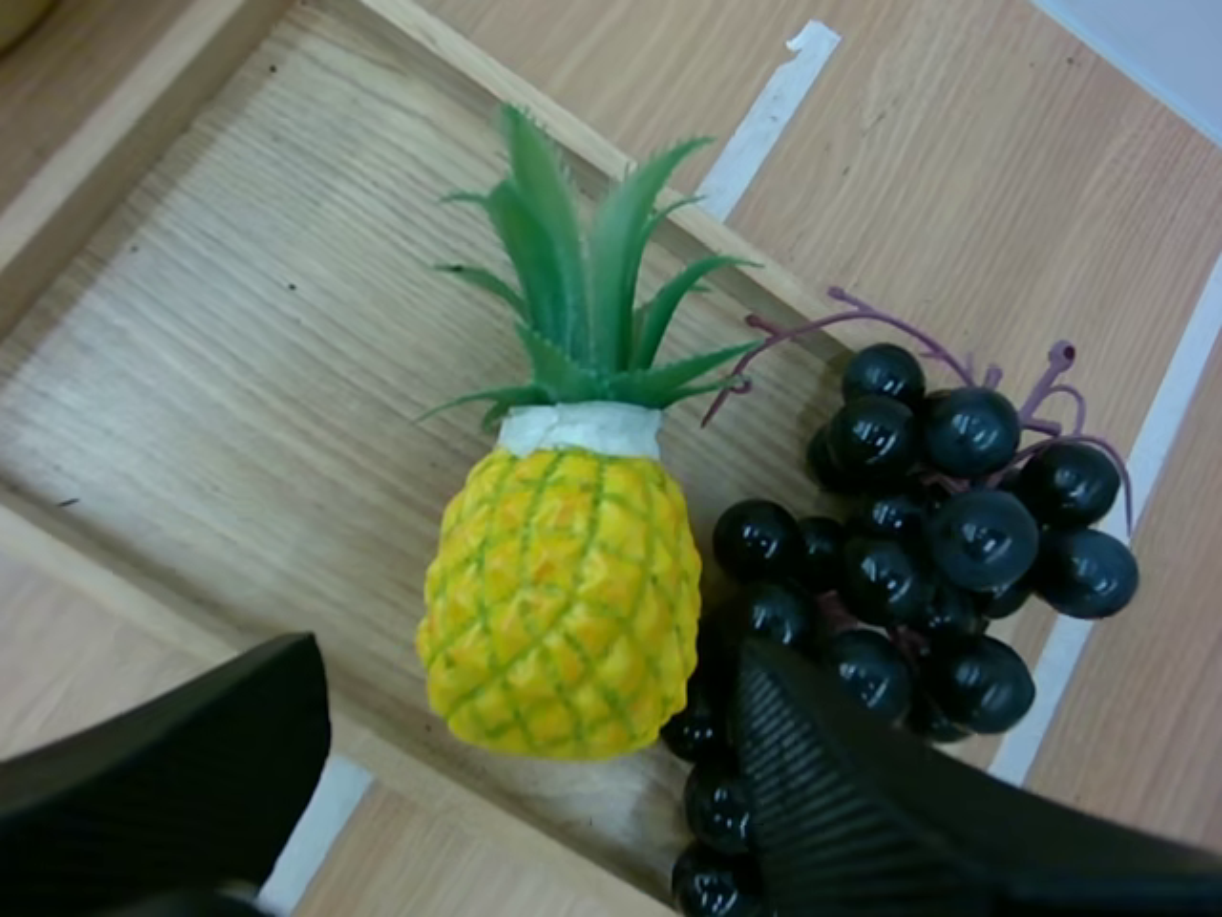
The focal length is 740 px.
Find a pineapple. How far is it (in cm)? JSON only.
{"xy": [562, 583], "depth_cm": 13.7}
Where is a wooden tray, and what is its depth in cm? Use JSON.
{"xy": [222, 367], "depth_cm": 18.3}
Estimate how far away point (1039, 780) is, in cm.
22.1
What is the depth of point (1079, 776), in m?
0.224
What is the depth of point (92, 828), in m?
0.066
